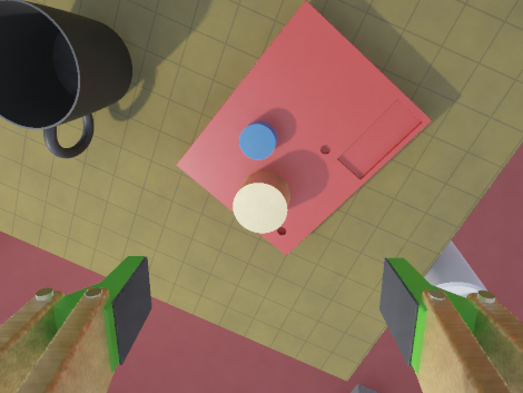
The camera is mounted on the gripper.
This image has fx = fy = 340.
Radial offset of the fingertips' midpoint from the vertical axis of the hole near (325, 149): 3 cm
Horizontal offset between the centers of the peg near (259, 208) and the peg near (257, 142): 6 cm
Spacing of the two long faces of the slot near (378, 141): 3 cm
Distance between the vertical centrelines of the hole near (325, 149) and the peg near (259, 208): 8 cm
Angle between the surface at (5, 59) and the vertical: 3°
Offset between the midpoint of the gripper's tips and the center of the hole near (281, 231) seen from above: 9 cm
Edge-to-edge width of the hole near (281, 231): 1 cm
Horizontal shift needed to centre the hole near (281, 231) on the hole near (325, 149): 10 cm
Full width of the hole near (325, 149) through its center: 1 cm
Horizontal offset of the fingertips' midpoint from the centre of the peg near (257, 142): 4 cm
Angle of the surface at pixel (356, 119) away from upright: 90°
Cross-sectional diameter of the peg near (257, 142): 3 cm
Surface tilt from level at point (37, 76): 85°
